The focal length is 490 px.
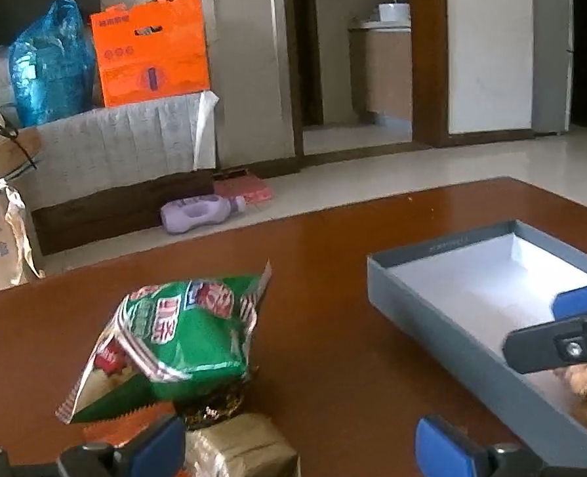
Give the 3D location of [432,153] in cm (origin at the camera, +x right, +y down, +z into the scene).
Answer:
(83.5, -53.0, 282.7)

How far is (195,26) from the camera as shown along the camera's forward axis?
1.685 meters

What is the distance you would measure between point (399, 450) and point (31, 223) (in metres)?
1.642

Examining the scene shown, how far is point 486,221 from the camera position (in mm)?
558

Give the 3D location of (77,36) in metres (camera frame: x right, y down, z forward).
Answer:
(-0.821, -0.803, 1.622)

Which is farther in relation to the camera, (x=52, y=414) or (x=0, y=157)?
(x=0, y=157)

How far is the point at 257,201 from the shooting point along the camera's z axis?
2085 mm

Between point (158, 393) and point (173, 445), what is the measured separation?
0.165m

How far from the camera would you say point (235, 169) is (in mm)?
2379

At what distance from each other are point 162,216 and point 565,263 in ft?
5.436

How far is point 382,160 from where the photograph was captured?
105.75 inches

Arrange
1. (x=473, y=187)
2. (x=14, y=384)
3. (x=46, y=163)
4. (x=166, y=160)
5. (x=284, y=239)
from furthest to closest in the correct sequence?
(x=166, y=160) → (x=46, y=163) → (x=473, y=187) → (x=284, y=239) → (x=14, y=384)

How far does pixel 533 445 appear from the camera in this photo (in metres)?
0.235

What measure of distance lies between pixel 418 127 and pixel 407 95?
38.3 centimetres

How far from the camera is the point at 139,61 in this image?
169.5cm

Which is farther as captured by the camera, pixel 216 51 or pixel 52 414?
pixel 216 51

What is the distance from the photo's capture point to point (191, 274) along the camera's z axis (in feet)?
1.564

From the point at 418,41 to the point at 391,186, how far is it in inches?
48.91

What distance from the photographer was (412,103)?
306.5cm

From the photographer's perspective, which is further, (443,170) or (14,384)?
(443,170)

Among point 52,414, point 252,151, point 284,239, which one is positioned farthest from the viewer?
point 252,151

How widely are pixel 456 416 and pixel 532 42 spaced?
11.642 ft

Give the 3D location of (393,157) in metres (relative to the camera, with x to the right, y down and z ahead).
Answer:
(0.574, -0.480, 2.752)
